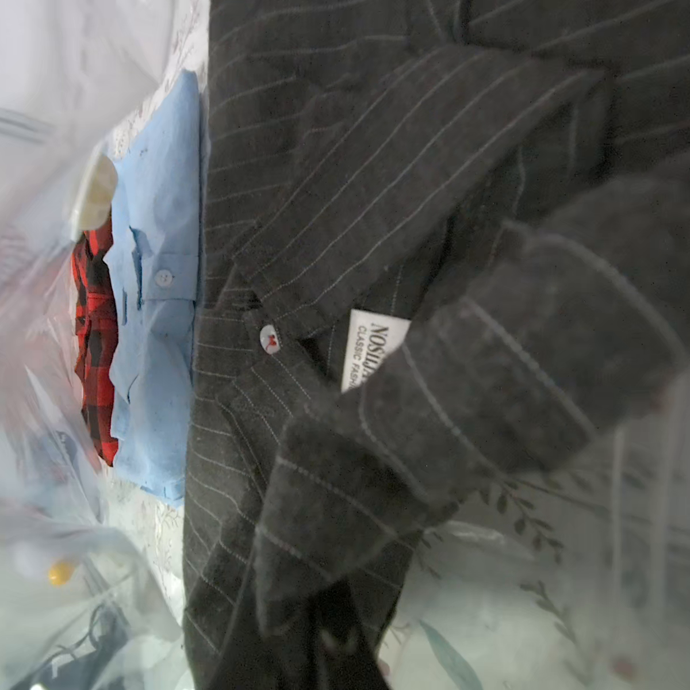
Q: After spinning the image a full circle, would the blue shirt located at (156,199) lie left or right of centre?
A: Left.
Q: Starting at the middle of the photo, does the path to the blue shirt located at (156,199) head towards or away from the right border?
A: Away from.
